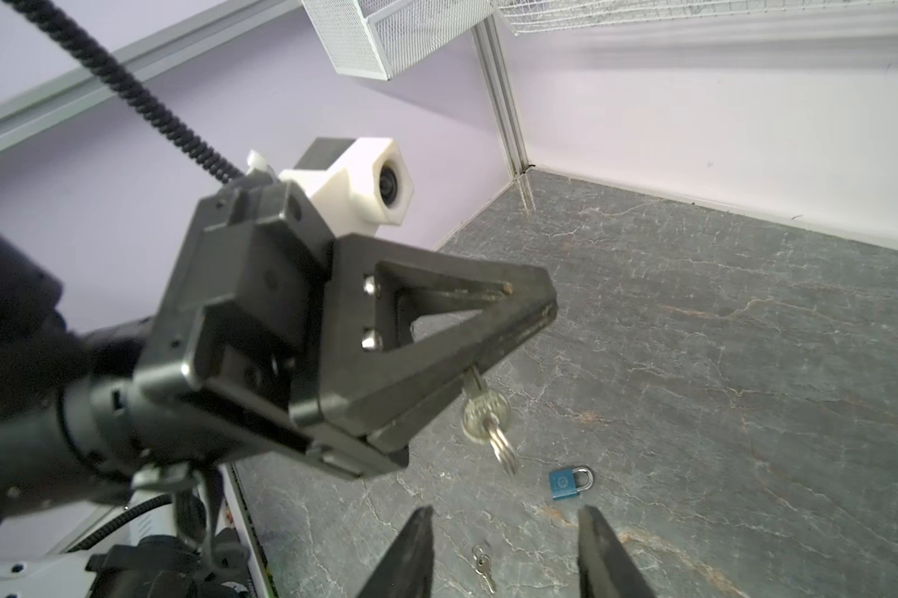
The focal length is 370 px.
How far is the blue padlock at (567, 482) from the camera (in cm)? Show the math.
Real span ≈ 4.5 cm
Edge pixels: (550, 486), (594, 477)
Span in pixels = √((594 - 550)² + (486 - 477)²) = 45 px
Depth = focal length · real span / span in pixels = 370 · 4.5 / 45 = 37.0 cm
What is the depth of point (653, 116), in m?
0.568
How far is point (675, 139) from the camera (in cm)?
56.6
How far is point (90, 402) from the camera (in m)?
0.110
